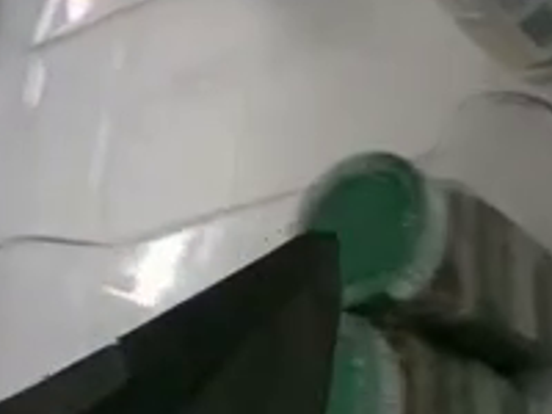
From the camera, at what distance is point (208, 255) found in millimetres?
445

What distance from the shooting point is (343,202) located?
0.835 ft

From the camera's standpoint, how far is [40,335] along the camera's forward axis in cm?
50.0

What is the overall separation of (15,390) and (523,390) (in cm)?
29.0

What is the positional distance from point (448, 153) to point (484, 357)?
124 millimetres

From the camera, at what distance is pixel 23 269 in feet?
1.74

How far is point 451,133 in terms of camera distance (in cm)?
37.9

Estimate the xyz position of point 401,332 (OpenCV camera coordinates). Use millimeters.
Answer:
(34, 34, 245)

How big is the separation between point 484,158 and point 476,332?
0.404ft

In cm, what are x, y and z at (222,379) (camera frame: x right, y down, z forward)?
(-0.4, 1.4, 7.7)

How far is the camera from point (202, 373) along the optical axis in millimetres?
75

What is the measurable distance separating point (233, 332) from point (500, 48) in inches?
10.77

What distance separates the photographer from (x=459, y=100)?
0.38 m

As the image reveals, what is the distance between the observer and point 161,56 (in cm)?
53.2

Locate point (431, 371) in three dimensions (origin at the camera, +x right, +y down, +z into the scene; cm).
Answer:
(4.3, 4.5, 24.6)

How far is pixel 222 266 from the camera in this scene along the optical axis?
0.44 metres

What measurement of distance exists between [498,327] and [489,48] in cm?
12.3
